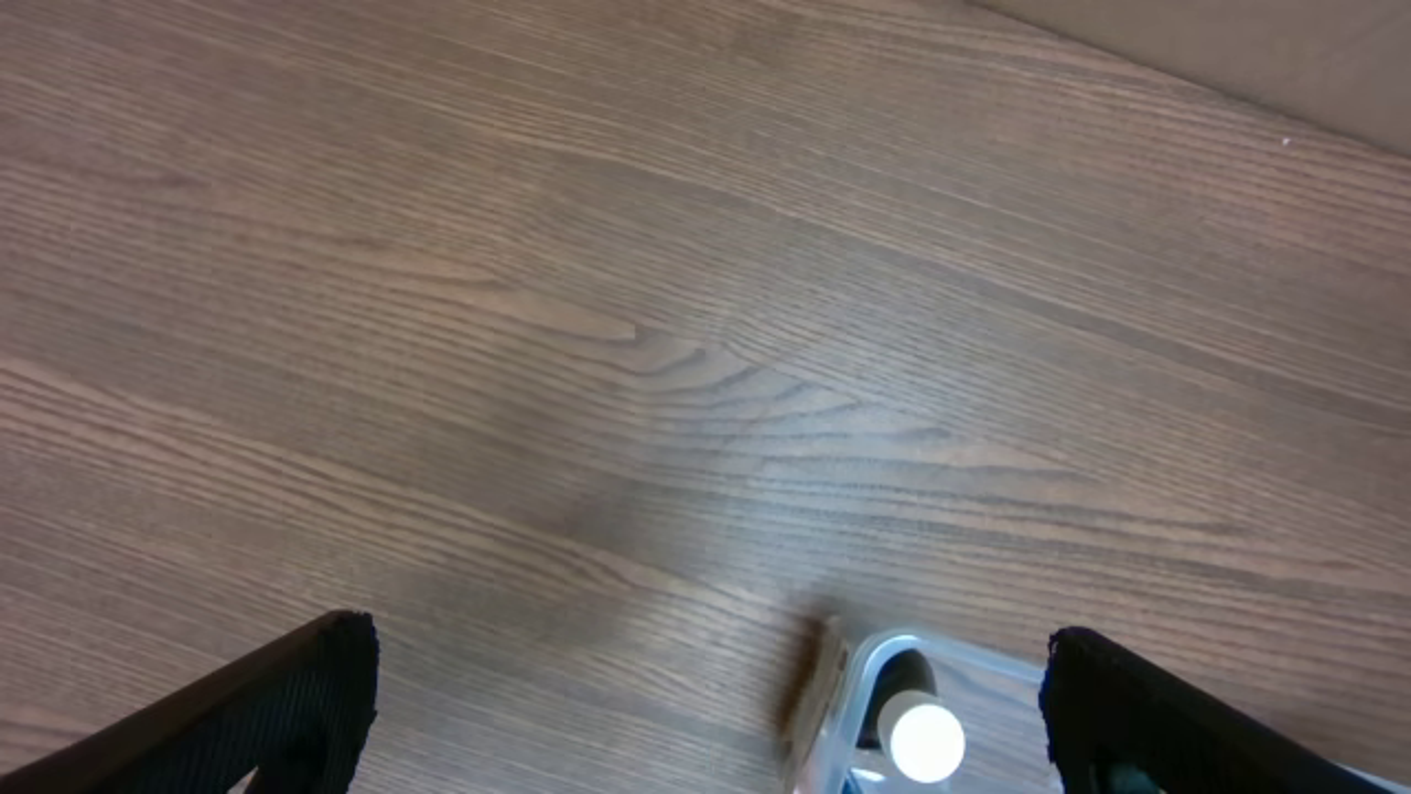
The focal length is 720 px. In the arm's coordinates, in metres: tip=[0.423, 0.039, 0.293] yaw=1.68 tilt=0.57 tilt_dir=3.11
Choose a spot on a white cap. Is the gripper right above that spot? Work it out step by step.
White cap: pixel (918, 726)
Spot straight below the gripper: (657, 518)
Error right in the image ~ 0.101 m
Error up in the image ~ -0.072 m
Image right, in the arm's axes = (cos(yaw), sin(yaw)) = (cos(1.68), sin(1.68)) = (-0.109, 0.994)
Image up, in the arm's axes = (-sin(yaw), cos(yaw)) = (-0.994, -0.109)
Move = error right * image right + error up * image up = 0.101 * (-0.109, 0.994) + (-0.072) * (-0.994, -0.109) = (0.061, 0.108) m
Target = tip + move = (0.423, 0.039) + (0.061, 0.108) = (0.484, 0.147) m
Length of the move = sqrt(0.061**2 + 0.108**2) = 0.124 m
Lined up (within 0.02 m)? 0.124 >= 0.02, so no
